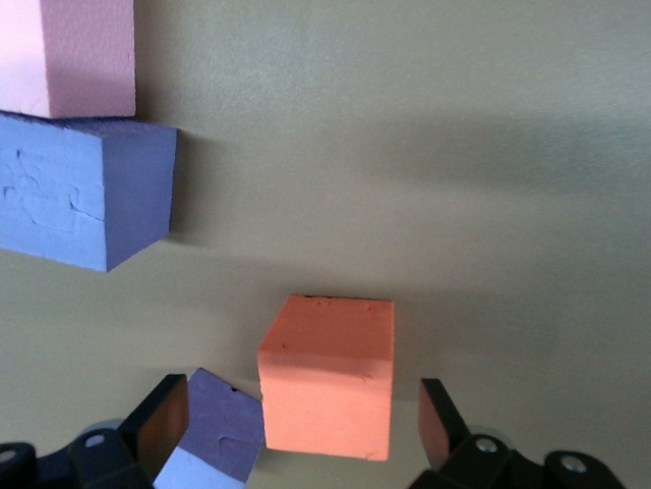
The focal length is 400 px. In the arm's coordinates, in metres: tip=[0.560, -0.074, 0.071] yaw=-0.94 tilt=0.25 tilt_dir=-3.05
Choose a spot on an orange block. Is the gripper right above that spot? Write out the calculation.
Orange block: at (327, 350)
Spot straight below the gripper: (311, 372)
Gap right in the image ≈ 0.007 m
Gap up in the image ≈ 0.010 m
Image right, in the arm's axes = (cos(yaw), sin(yaw)) = (cos(-0.94), sin(-0.94)) = (0.590, -0.808)
Image up, in the arm's axes = (-sin(yaw), cos(yaw)) = (0.808, 0.590)
Move = gap right * image right + gap up * image up = 0.007 * (0.590, -0.808) + 0.010 * (0.808, 0.590) = (0.012, 0.000) m
Target = tip + move = (0.560, -0.074) + (0.012, 0.000) = (0.572, -0.074) m
Length of the move = sqrt(0.012^2 + 0.000^2) = 0.012 m
Lined up (within 0.02 m)? 0.012 < 0.02, so yes
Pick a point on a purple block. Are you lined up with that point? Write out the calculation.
Purple block: at (225, 435)
Spot straight below the gripper: (311, 372)
Gap right in the image ≈ -0.058 m
Gap up in the image ≈ -0.066 m
Image right, in the arm's axes = (cos(yaw), sin(yaw)) = (cos(-0.94), sin(-0.94)) = (0.590, -0.808)
Image up, in the arm's axes = (-sin(yaw), cos(yaw)) = (0.808, 0.590)
Move = gap right * image right + gap up * image up = -0.058 * (0.590, -0.808) + (-0.066) * (0.808, 0.590) = (-0.088, 0.008) m
Target = tip + move = (0.560, -0.074) + (-0.088, 0.008) = (0.472, -0.066) m
Length of the move = sqrt((-0.088)^2 + 0.008^2) = 0.088 m
Lined up (within 0.02 m)? 0.088 >= 0.02, so no
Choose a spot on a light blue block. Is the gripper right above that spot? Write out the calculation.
Light blue block: at (86, 182)
Spot straight below the gripper: (311, 372)
Gap right in the image ≈ -0.092 m
Gap up in the image ≈ 0.087 m
Image right, in the arm's axes = (cos(yaw), sin(yaw)) = (cos(-0.94), sin(-0.94)) = (0.590, -0.808)
Image up, in the arm's axes = (-sin(yaw), cos(yaw)) = (0.808, 0.590)
Move = gap right * image right + gap up * image up = -0.092 * (0.590, -0.808) + 0.087 * (0.808, 0.590) = (0.016, 0.126) m
Target = tip + move = (0.560, -0.074) + (0.016, 0.126) = (0.576, 0.052) m
Length of the move = sqrt(0.016^2 + 0.126^2) = 0.127 m
Lined up (within 0.02 m)? 0.127 >= 0.02, so no
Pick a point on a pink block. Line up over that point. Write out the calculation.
Pink block: at (66, 50)
Spot straight below the gripper: (311, 372)
Gap right in the image ≈ -0.097 m
Gap up in the image ≈ 0.140 m
Image right, in the arm's axes = (cos(yaw), sin(yaw)) = (cos(-0.94), sin(-0.94)) = (0.590, -0.808)
Image up, in the arm's axes = (-sin(yaw), cos(yaw)) = (0.808, 0.590)
Move = gap right * image right + gap up * image up = -0.097 * (0.590, -0.808) + 0.140 * (0.808, 0.590) = (0.056, 0.161) m
Target = tip + move = (0.560, -0.074) + (0.056, 0.161) = (0.616, 0.087) m
Length of the move = sqrt(0.056^2 + 0.161^2) = 0.170 m
Lined up before the move (within 0.02 m)? 0.170 >= 0.02, so no
